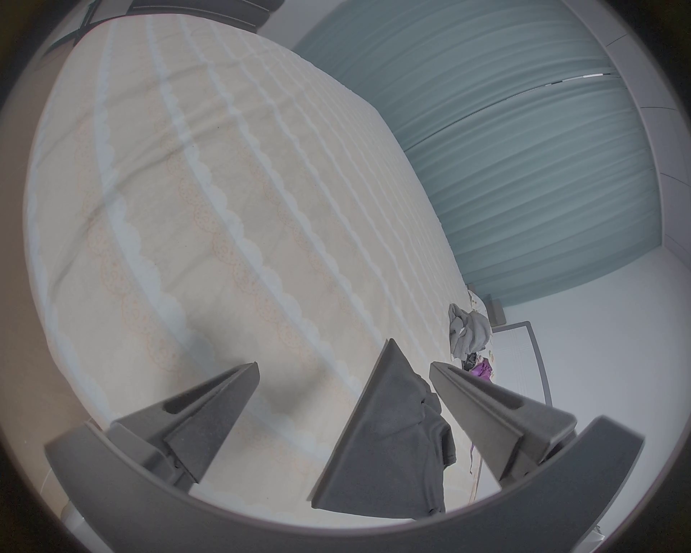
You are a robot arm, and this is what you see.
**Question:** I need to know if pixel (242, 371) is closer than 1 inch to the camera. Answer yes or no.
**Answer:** No

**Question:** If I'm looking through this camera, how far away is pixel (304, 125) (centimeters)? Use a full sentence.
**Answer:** Looking through the camera, pixel (304, 125) is about 25.9 centimeters away.

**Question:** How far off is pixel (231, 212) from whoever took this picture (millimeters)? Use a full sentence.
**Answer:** From where the picture was taken, pixel (231, 212) is about 140 millimeters away.

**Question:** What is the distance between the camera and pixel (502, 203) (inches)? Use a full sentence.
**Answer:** Measured from the camera, pixel (502, 203) is 44.1 inches away.

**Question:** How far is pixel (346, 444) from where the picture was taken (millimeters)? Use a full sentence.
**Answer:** The camera sees pixel (346, 444) at a depth of 141 millimeters.

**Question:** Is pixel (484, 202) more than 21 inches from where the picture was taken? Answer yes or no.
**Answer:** Yes

